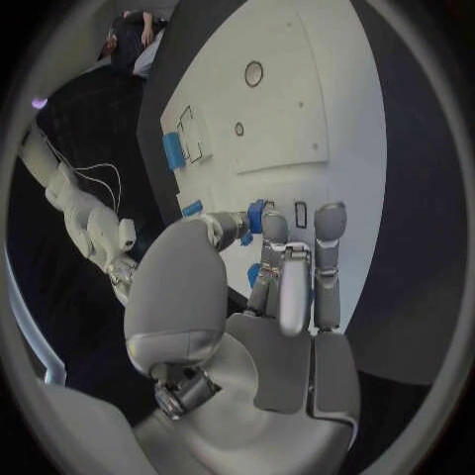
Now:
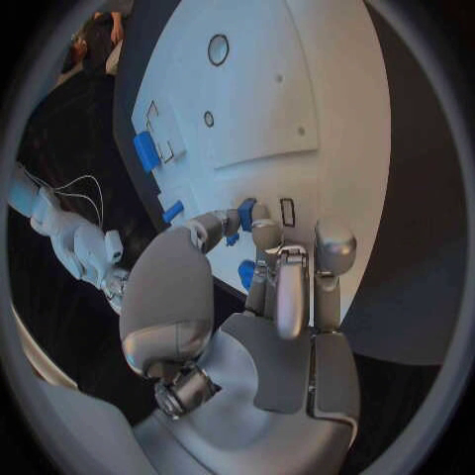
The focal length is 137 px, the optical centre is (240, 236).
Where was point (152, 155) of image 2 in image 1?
[178, 155]
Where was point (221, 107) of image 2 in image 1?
[251, 120]
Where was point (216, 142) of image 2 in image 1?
[243, 149]
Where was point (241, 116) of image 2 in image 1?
[268, 130]
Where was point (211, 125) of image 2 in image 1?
[240, 134]
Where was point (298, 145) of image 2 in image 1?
[311, 158]
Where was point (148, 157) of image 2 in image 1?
[175, 156]
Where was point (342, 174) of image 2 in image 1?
[347, 183]
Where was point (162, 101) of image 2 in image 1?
[197, 107]
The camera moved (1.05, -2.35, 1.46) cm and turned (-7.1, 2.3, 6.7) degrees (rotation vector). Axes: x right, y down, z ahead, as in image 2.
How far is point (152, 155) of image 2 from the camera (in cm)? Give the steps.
Match in image 1: (178, 155)
Lens distortion: too large to triangulate
Depth by eye ≈ 20.0 cm
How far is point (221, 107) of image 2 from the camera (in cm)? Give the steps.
Match in image 1: (251, 120)
Lens distortion: too large to triangulate
Depth by eye ≈ 9.7 cm
